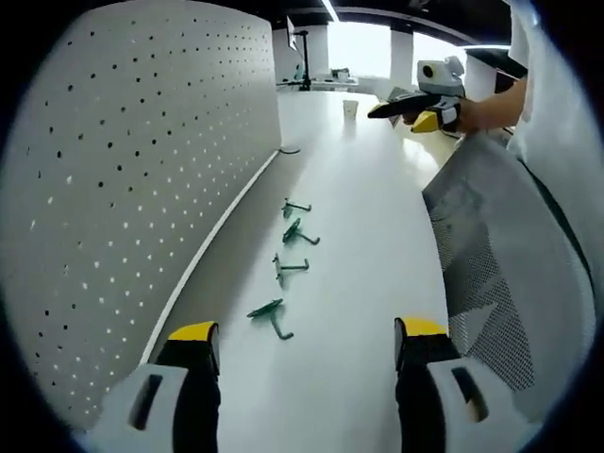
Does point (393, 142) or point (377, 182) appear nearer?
point (377, 182)

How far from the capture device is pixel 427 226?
29.5 centimetres

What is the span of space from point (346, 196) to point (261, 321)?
0.841ft

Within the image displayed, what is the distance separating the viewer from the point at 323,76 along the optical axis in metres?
3.004

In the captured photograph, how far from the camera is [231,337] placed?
0.191 metres

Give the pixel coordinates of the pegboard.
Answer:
(132, 179)

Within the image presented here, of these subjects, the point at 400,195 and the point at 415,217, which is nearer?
the point at 415,217

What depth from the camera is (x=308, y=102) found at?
108.3 cm

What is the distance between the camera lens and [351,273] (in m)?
0.246

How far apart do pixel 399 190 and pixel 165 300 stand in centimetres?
44.5

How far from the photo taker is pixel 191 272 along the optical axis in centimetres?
25.1

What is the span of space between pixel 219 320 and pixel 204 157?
0.220 m

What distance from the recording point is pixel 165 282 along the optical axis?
204 millimetres

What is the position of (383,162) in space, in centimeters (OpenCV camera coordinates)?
(19.6, -16.9, 45.5)

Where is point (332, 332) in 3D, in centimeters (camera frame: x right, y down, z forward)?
(2.9, 11.0, 19.4)

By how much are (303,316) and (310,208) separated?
18.4 centimetres

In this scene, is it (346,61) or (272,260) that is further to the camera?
(346,61)

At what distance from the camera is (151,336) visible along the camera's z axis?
0.171m
